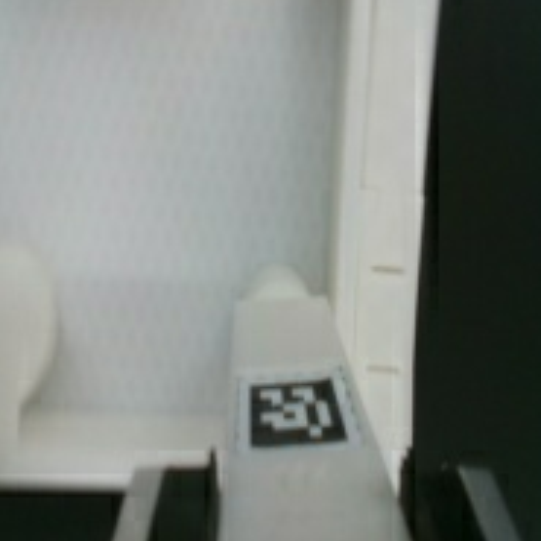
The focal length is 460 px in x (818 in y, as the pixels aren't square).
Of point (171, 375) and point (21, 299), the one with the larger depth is point (171, 375).
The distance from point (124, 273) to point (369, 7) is 0.11 m.
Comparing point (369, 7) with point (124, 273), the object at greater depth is point (124, 273).
